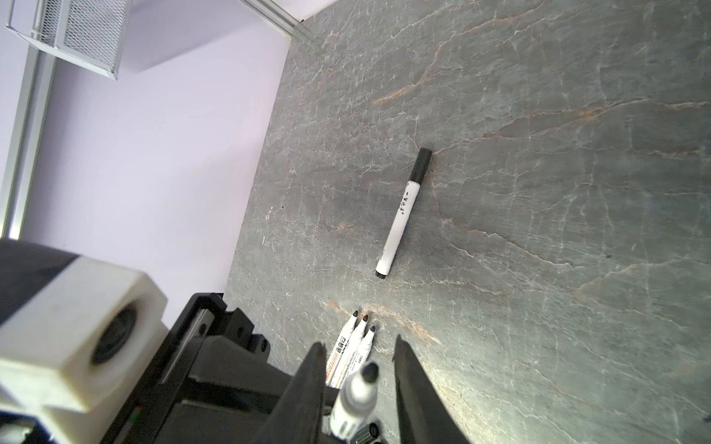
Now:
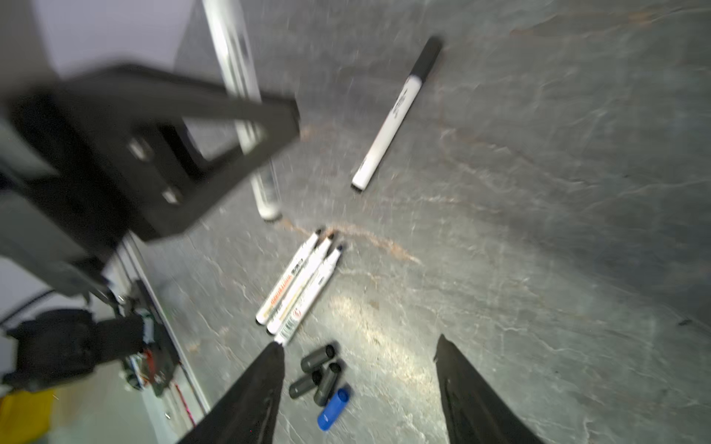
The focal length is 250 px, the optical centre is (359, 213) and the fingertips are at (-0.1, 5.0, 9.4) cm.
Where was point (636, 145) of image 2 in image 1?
[611, 226]
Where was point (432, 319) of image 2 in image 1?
[457, 401]
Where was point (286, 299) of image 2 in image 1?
[335, 376]
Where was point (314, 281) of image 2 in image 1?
[355, 359]
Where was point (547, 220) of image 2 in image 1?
[544, 301]
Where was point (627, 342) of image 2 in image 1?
[653, 438]
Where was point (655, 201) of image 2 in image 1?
[643, 281]
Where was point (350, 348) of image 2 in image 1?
[391, 428]
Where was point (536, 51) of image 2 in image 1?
[507, 149]
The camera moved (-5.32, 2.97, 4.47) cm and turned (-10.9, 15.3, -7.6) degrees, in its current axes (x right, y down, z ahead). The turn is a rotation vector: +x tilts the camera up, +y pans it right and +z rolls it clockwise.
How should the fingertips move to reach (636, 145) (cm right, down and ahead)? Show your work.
In image 1: (611, 226)
Lens distortion: small
With the camera's turn undone = (611, 226) rotated by (10.9, -15.3, 7.6) degrees = (502, 203)
Disparity in x = 502 − 636 = -134 px
Pixels from centre = 502 − 359 = 143 px
Depth = (focal length × move right − pixels from centre × move ahead) / disparity = (250 × (-5.32) − 143 × 4.47) / (-134) = (-1330 − 639.21) / (-134) = -1969.21 / (-134) = 14.7 cm
Right of the camera ≈ 16.3 cm
Down from the camera ≈ -3.8 cm
From the fingertips = (right, down, depth) − fingertips = (16.3, -3.8, 14.7) − (-0.1, 5.0, 9.4) = (16.4, -8.8, 5.3) cm
Between the fingers? no
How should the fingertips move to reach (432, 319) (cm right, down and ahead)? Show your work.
In image 1: (457, 401)
Lens distortion: small
With the camera's turn undone = (457, 401) rotated by (10.9, -15.3, 7.6) degrees = (361, 333)
Disparity in x = 361 − 432 = -71 px
Pixels from centre = 361 − 359 = 2 px
Depth = (focal length × move right − pixels from centre × move ahead) / disparity = (250 × (-5.32) − 2 × 4.47) / (-71) = (-1330 − 8.94) / (-71) = -1338.94 / (-71) = 18.9 cm
Right of the camera ≈ 5.5 cm
Down from the camera ≈ 7.5 cm
From the fingertips = (right, down, depth) − fingertips = (5.5, 7.5, 18.9) − (-0.1, 5.0, 9.4) = (5.6, 2.5, 9.5) cm
Between the fingers? no
